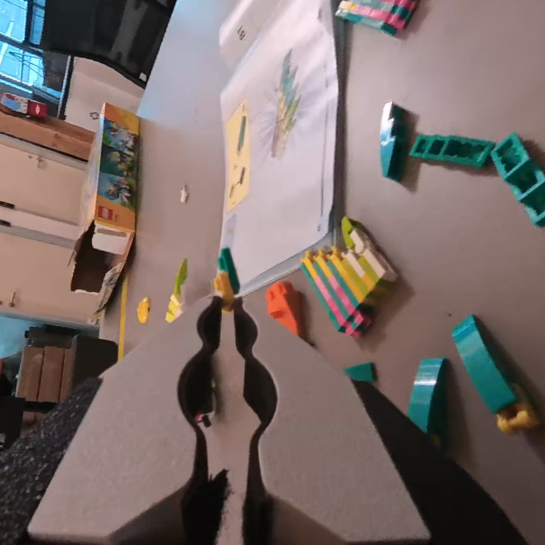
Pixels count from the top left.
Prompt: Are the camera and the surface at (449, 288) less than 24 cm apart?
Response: yes

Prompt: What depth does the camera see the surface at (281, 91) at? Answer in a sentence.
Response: Measured from the camera, the surface at (281, 91) is 28.8 cm away.

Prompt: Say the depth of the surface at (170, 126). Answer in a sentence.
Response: From the viewpoint of this photo, the surface at (170, 126) is 55.4 cm away.

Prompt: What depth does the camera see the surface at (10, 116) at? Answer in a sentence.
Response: The distance between the camera and the surface at (10, 116) comes out to 327.0 cm.

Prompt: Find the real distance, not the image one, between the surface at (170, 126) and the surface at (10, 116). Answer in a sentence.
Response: The surface at (170, 126) and the surface at (10, 116) are 347.1 cm apart.

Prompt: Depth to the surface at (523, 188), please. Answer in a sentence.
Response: The image puts the surface at (523, 188) at a depth of 13.9 cm.

